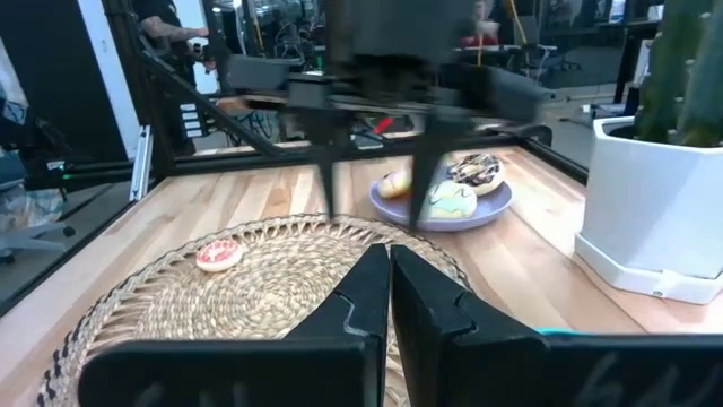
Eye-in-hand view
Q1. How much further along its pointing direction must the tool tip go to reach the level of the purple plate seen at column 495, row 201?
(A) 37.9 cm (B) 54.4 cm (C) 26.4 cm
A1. A

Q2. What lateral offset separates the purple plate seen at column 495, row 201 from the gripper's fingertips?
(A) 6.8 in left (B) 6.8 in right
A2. B

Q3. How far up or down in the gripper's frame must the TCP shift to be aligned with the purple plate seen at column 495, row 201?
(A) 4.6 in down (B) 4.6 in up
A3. A

